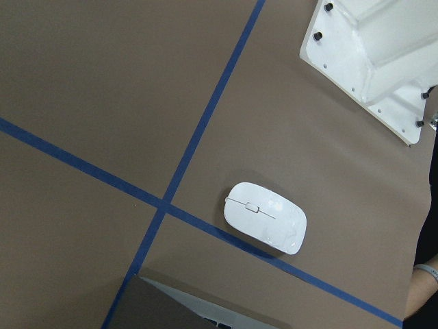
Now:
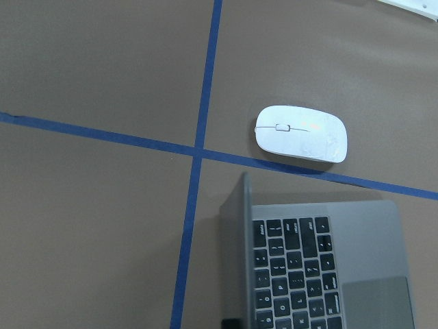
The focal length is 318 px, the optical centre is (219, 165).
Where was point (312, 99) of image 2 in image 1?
[286, 184]
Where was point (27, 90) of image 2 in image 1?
[7, 88]
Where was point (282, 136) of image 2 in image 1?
[249, 216]
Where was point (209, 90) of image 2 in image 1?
[194, 147]
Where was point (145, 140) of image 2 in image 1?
[115, 178]
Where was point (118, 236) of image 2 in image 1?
[51, 274]
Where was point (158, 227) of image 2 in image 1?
[98, 274]
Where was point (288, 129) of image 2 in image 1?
[256, 211]
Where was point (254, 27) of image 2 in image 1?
[255, 99]
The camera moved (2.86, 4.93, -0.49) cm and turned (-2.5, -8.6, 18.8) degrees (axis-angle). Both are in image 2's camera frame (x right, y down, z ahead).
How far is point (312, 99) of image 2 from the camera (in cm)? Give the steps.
In image 1: (286, 184)
Lens distortion: small
Corrected for the turn = (286, 184) rotated by (2.5, 8.6, -18.8) degrees = (337, 139)
Parallax in y = 139 - 99 = 40 px
Pixels from centre = 139 - 165 = -26 px
Depth = (focal length * move down - pixels from centre * move ahead) / parallax = (318 * 4.93 - (-26) * (-0.49)) / 40 = (1567.74 - 12.74) / 40 = 1555 / 40 = 38.9 cm
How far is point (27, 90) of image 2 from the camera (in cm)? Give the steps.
In image 1: (7, 88)
Lens distortion: small
Corrected for the turn = (7, 88) rotated by (2.5, 8.6, -18.8) degrees = (54, 140)
Parallax in y = 140 - 90 = 50 px
Pixels from centre = 140 - 165 = -25 px
Depth = (focal length * move down - pixels from centre * move ahead) / parallax = (318 * 4.93 - (-25) * (-0.49)) / 50 = (1567.74 - 12.25) / 50 = 1555.49 / 50 = 31.1 cm
